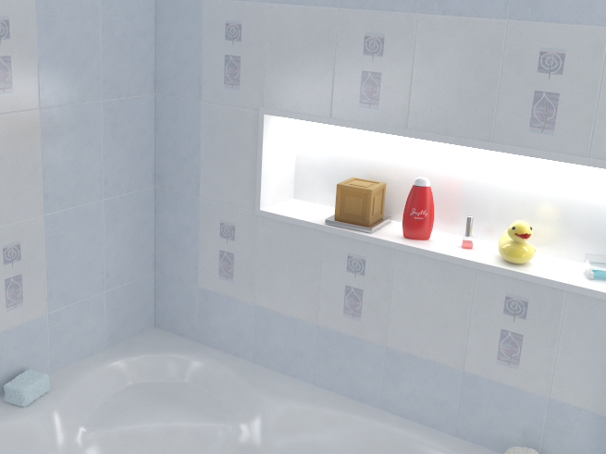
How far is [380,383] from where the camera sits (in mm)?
2588

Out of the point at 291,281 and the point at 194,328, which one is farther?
the point at 194,328

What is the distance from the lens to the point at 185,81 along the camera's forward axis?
2761 mm

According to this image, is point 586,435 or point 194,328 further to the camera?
point 194,328

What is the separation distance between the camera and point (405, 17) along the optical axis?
228 centimetres

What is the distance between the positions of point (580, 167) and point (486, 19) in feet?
1.63

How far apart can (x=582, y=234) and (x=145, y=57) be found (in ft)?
4.96

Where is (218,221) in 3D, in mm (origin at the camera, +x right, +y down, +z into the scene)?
(-290, -19, 2813)

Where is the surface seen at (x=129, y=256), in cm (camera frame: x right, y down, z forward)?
(-62, 11, 291)

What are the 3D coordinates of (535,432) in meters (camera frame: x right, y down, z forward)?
(0.65, 0.58, 2.34)

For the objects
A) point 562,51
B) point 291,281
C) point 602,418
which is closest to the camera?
point 562,51

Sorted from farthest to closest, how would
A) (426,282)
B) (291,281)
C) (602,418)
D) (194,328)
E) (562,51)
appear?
(194,328)
(291,281)
(426,282)
(602,418)
(562,51)

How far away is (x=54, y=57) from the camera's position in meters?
2.45

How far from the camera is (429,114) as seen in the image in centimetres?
230

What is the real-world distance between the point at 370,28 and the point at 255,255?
85 centimetres

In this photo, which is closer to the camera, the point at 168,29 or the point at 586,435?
the point at 586,435

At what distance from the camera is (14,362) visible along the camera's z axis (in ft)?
8.39

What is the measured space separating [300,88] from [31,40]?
804 mm

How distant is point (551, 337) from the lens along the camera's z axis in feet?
7.37

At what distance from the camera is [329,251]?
259 centimetres

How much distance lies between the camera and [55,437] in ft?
8.06

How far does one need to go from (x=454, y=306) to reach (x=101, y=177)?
122cm

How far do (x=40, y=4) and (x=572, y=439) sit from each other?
6.39 feet
